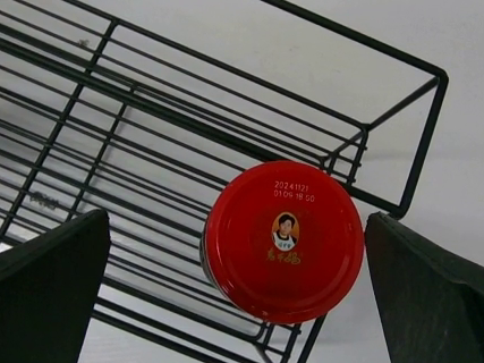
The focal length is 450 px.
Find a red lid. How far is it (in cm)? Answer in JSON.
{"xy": [283, 233], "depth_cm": 18.2}
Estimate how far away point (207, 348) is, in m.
0.409
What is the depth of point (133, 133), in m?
0.455
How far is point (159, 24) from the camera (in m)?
0.481
